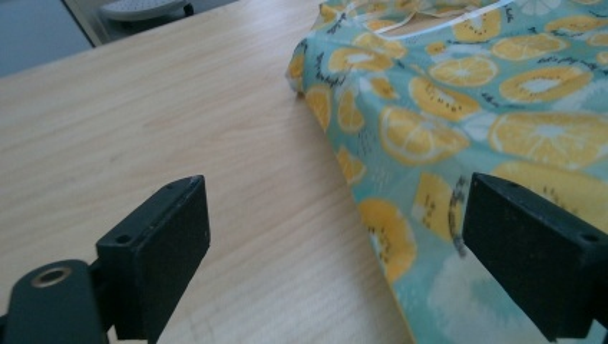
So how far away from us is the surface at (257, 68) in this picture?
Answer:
33.1 cm or so.
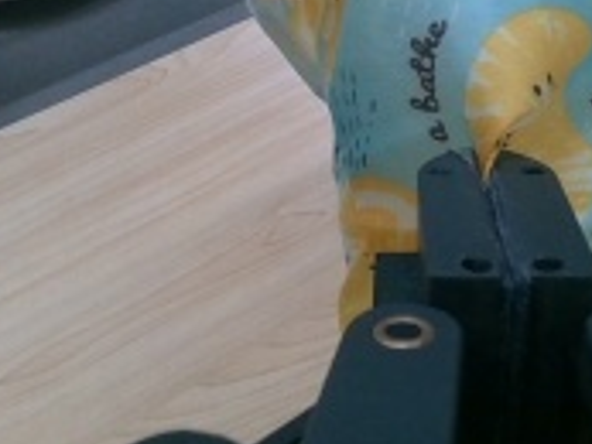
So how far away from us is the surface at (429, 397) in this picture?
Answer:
6.3 cm or so.
